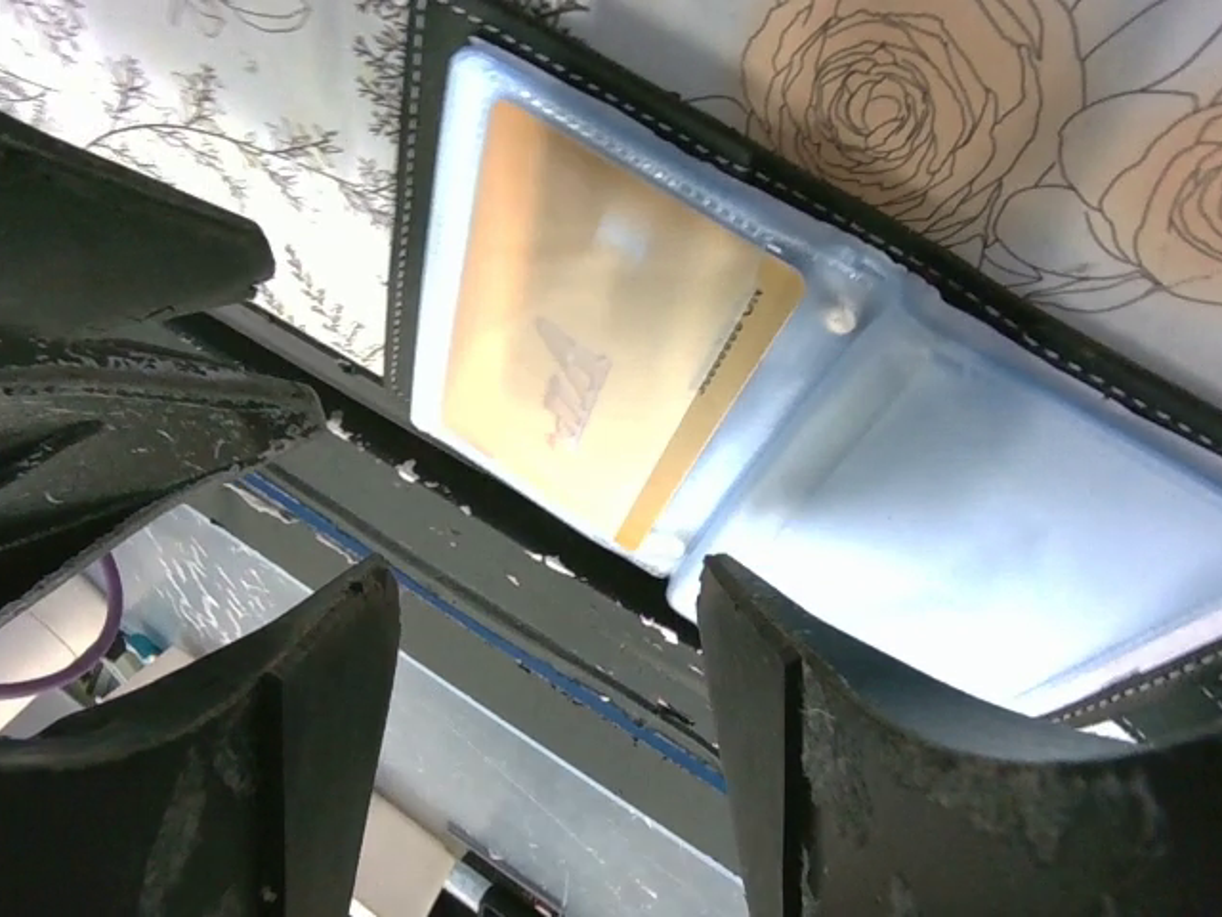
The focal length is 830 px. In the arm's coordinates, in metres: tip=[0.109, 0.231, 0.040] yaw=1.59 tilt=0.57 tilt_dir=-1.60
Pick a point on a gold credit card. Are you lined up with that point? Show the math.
Gold credit card: at (625, 306)
Going straight down, the gripper lands at: (626, 469)
Offset right in the image ≈ -0.003 m
Offset up in the image ≈ 0.039 m
Image right, in the arm's axes = (cos(yaw), sin(yaw)) = (cos(1.59), sin(1.59)) = (-0.019, 1.000)
Image up, in the arm's axes = (-sin(yaw), cos(yaw)) = (-1.000, -0.019)
Move = offset right × image right + offset up × image up = -0.003 × (-0.019, 1.000) + 0.039 × (-1.000, -0.019) = (-0.039, -0.004) m
New position = tip + move = (0.109, 0.231) + (-0.039, -0.004) = (0.070, 0.227) m
Distance to move = √((-0.039)² + (-0.004)²) = 0.039 m
Lined up (within 0.02 m)? 0.039 ≥ 0.02, so no
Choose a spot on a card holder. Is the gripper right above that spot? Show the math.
Card holder: at (980, 488)
Going straight down, the gripper lands at: (626, 469)
Offset right in the image ≈ 0.058 m
Offset up in the image ≈ 0.025 m (as if seen from straight overhead; perspective puts the point's pixel below the landing spot)
Image right, in the arm's axes = (cos(yaw), sin(yaw)) = (cos(1.59), sin(1.59)) = (-0.019, 1.000)
Image up, in the arm's axes = (-sin(yaw), cos(yaw)) = (-1.000, -0.019)
Move = offset right × image right + offset up × image up = 0.058 × (-0.019, 1.000) + 0.025 × (-1.000, -0.019) = (-0.026, 0.058) m
New position = tip + move = (0.109, 0.231) + (-0.026, 0.058) = (0.083, 0.289) m
Distance to move = √((-0.026)² + 0.058²) = 0.064 m
Lined up (within 0.02 m)? 0.064 ≥ 0.02, so no
